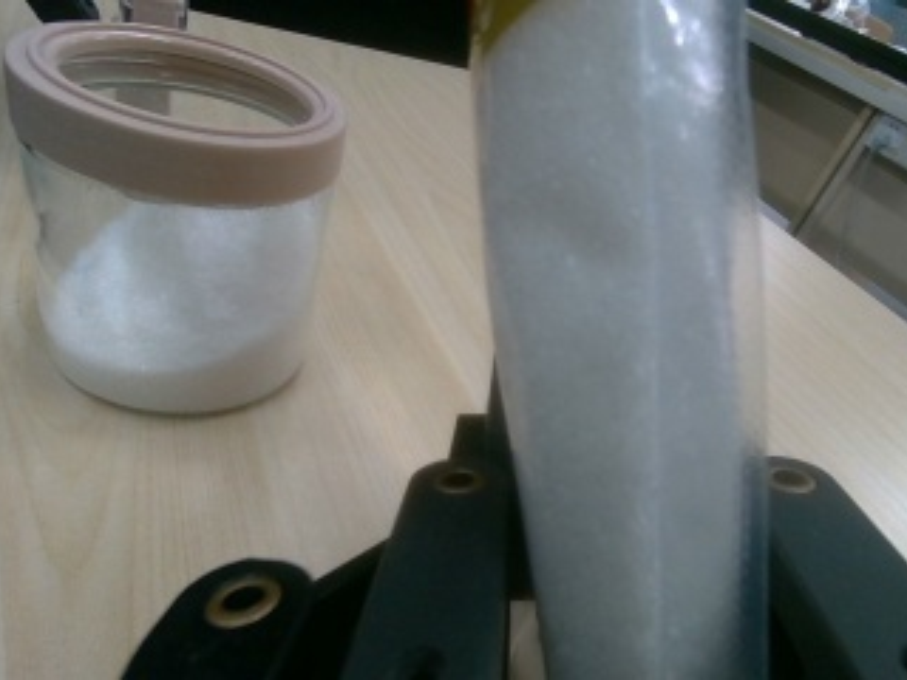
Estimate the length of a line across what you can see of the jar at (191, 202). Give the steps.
True span ≈ 7.6 cm
Endpoints: (41, 227), (335, 180)
Span in the image = sqrt((335 - 41)^2 + (227 - 180)^2) = 298 px
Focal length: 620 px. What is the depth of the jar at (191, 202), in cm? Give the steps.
Distance from the camera = focal length * true span / span in the image = 620 * 7.6 / 298 = 15.8 cm
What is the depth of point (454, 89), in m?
0.564
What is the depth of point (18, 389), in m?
0.180
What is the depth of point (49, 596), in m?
0.142
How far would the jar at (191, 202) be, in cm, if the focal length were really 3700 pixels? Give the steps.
Distance from the camera = focal length * true span / span in the image = 3700 * 7.6 / 298 = 94.4 cm
